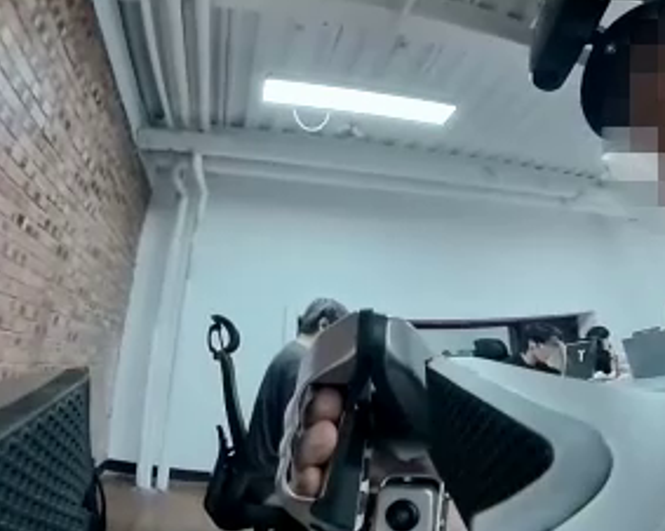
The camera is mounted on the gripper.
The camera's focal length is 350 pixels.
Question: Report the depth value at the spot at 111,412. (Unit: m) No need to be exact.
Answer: 2.35

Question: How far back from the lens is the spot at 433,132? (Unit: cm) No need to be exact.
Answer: 319

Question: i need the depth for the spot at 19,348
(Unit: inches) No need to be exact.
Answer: 42

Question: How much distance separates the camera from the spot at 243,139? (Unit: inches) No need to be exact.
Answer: 106

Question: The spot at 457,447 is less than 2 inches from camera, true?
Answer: no

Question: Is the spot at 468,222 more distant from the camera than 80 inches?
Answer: yes

